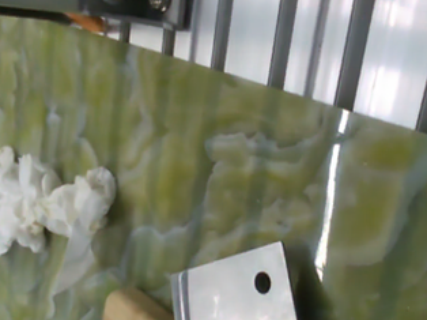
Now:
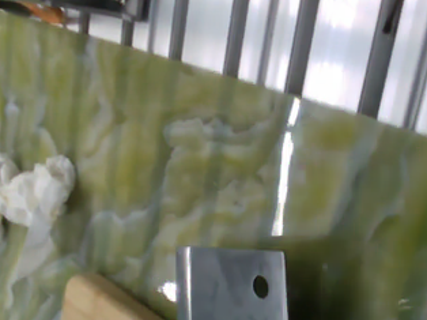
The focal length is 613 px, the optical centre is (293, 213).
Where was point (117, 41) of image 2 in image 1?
[158, 50]
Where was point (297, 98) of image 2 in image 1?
[347, 113]
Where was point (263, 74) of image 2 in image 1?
[310, 86]
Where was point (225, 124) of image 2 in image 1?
[269, 139]
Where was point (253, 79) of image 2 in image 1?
[300, 91]
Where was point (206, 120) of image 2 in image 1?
[249, 134]
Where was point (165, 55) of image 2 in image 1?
[207, 65]
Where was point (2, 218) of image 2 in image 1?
[43, 228]
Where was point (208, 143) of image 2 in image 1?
[251, 158]
